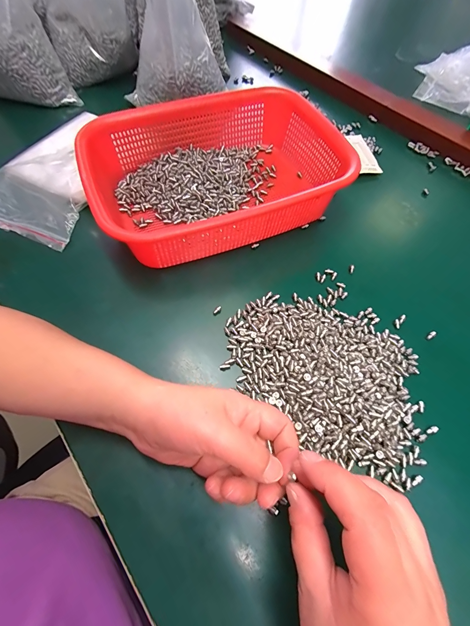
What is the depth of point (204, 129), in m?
0.306
